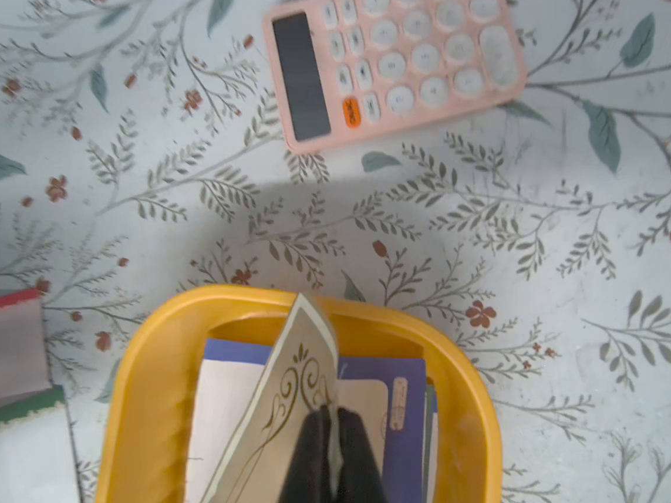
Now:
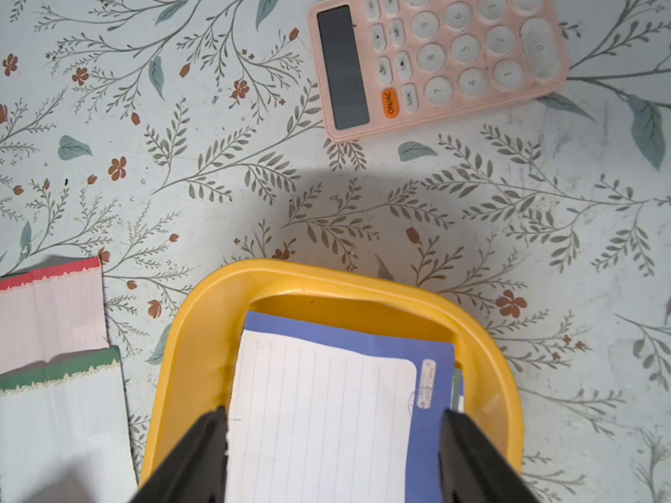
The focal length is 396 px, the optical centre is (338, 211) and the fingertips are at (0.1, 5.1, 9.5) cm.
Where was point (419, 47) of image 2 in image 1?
[379, 54]
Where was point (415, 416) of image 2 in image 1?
[389, 438]
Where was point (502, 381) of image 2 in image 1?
[475, 395]
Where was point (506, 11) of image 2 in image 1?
[464, 18]
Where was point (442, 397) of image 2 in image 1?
[415, 416]
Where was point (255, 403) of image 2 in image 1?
[217, 439]
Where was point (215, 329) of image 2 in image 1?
[172, 360]
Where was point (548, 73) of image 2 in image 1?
[507, 80]
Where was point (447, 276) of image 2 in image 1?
[416, 289]
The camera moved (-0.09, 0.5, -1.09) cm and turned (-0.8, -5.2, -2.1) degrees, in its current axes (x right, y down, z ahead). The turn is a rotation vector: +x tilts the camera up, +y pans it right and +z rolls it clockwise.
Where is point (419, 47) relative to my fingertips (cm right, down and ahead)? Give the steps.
Same point in image 1: (379, 54)
Lens distortion: small
Without the rotation = (379, 54) rotated by (0.8, 5.2, 2.1) degrees = (422, 48)
Disparity in x = 422 - 419 = 3 px, too small to triangulate
Depth by eye ≈ 23.9 cm
Right of the camera ≈ 4.9 cm
Down from the camera ≈ -9.2 cm
Offset = (right, down, depth) - fingertips = (4.9, -9.2, 23.9) - (0.1, 5.1, 9.5) = (4.8, -14.3, 14.4) cm
Would the fingertips close on that exact spot? no
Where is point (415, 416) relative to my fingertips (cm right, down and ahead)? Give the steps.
Same point in image 1: (389, 438)
Lens distortion: small
Without the rotation = (389, 438) rotated by (0.8, 5.2, 2.1) degrees = (417, 436)
Disparity in y = 436 - 416 = 20 px
Pixels from centre = 436 - 211 = 225 px
Depth = (focal length × move down - pixels from centre × move ahead) / disparity = (396 × 0.5 - 225 × (-1.09)) / 20 = (198 - (-245.25)) / 20 = 443.25 / 20 = 22.2 cm
Right of the camera ≈ 4.3 cm
Down from the camera ≈ 10.7 cm
Offset = (right, down, depth) - fingertips = (4.3, 10.7, 22.2) - (0.1, 5.1, 9.5) = (4.2, 5.6, 12.7) cm
Would the fingertips close on that exact spot? no
